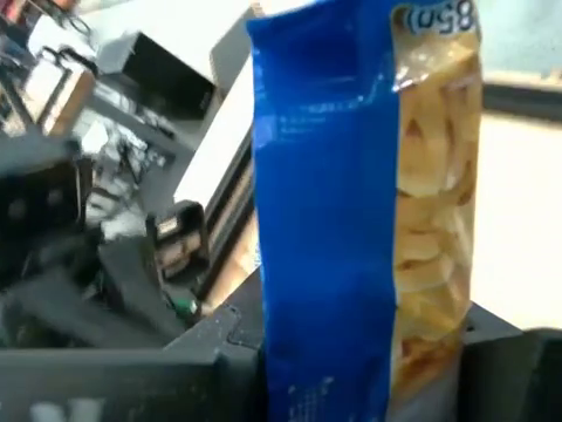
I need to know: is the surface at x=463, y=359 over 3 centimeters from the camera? yes
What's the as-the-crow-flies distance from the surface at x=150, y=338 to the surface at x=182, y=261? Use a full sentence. The distance separating the surface at x=150, y=338 and the surface at x=182, y=261 is roughly 10.0 centimeters.
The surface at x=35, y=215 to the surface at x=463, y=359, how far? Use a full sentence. A string stretched from the surface at x=35, y=215 to the surface at x=463, y=359 would measure 20.7 centimeters.
